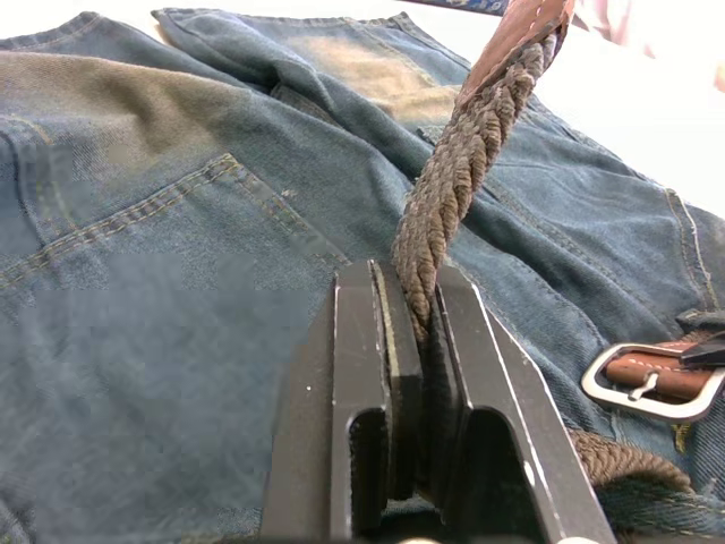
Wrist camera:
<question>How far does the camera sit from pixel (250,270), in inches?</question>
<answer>approximately 7.5 in</answer>
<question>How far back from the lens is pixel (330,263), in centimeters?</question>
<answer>approximately 20.2 cm</answer>
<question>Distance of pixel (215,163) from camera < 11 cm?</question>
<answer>no</answer>
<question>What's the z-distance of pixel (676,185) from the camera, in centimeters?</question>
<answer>approximately 37.1 cm</answer>
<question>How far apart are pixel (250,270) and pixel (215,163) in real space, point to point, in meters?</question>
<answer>approximately 0.071 m</answer>
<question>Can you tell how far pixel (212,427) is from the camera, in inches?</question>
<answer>approximately 5.6 in</answer>
